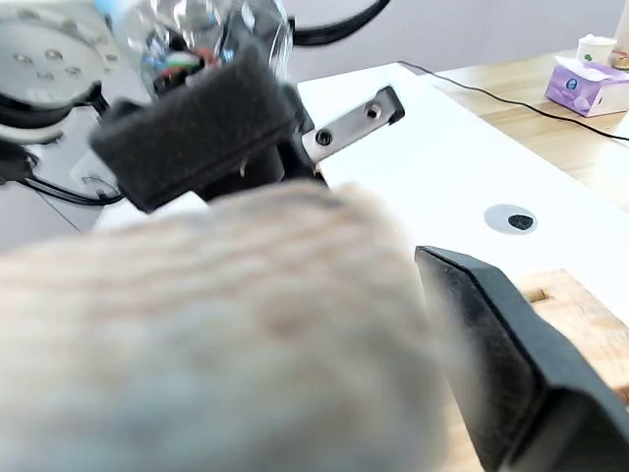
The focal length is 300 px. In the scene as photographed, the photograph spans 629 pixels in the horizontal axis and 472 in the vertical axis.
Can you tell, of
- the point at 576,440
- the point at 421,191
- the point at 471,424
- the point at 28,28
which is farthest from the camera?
the point at 421,191

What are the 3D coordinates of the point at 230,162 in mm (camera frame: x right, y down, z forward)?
(-30, -28, 100)

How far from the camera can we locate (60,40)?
15.1cm

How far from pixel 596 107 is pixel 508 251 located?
1.443 ft

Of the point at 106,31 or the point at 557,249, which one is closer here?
the point at 106,31

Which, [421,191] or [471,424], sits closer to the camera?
[471,424]

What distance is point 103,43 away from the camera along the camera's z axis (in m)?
0.156

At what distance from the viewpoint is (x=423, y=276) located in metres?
0.095

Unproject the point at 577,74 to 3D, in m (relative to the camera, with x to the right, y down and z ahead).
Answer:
(0.473, -0.316, 0.541)

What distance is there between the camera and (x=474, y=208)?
15.39 inches

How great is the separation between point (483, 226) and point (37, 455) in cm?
40.9

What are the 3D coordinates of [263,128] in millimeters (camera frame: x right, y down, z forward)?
(-18, -38, 98)

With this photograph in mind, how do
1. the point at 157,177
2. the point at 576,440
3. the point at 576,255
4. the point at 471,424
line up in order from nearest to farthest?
the point at 576,440 → the point at 471,424 → the point at 157,177 → the point at 576,255

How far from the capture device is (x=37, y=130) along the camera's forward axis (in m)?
0.197

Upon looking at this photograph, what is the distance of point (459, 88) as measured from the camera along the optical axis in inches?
28.41

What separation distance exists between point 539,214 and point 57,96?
1.545 ft

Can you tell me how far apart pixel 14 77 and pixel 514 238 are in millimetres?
442

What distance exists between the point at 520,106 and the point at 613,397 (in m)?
0.743

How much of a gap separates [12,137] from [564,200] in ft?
1.803

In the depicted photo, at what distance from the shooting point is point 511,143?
0.499 m

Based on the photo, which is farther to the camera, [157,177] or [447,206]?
[447,206]

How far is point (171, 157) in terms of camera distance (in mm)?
97

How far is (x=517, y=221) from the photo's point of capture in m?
0.364
